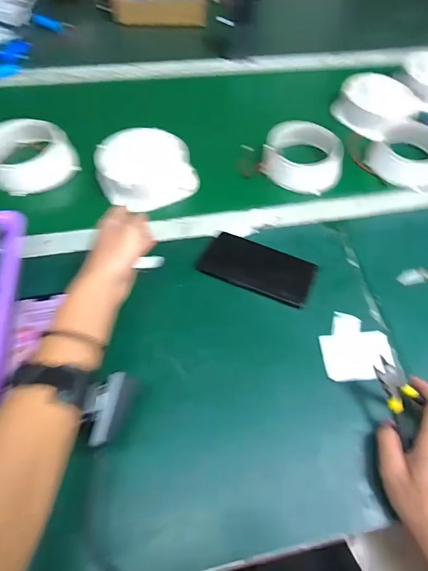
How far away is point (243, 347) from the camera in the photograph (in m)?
0.47

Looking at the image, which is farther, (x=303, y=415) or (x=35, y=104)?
(x=35, y=104)

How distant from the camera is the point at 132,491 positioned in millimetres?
406

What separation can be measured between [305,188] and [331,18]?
176.0cm

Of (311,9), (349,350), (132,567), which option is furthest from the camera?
(311,9)

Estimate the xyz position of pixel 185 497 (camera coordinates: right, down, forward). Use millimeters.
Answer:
(-27, 228, 416)

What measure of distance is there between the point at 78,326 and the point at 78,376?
0.156 ft

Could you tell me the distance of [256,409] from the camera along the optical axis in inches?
17.74

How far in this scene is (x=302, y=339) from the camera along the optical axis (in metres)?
0.47

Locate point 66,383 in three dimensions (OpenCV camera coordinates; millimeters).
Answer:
(-128, 87, 351)

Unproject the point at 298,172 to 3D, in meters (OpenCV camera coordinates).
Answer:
(0.144, -0.189, 0.595)

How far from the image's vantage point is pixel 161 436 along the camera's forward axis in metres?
0.43

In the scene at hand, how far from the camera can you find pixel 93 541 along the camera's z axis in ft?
1.26

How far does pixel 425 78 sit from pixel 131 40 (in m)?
0.76

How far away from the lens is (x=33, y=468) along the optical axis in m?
0.31

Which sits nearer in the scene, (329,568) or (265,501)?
(265,501)

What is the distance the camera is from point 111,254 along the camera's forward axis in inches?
16.09

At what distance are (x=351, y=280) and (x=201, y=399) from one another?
0.26 meters

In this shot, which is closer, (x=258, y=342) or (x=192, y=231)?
(x=258, y=342)

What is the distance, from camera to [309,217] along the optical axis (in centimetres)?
56.6

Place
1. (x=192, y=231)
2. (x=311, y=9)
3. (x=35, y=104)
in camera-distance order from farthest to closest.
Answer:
(x=311, y=9) → (x=35, y=104) → (x=192, y=231)

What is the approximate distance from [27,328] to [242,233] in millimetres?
312

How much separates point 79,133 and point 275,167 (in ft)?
2.16
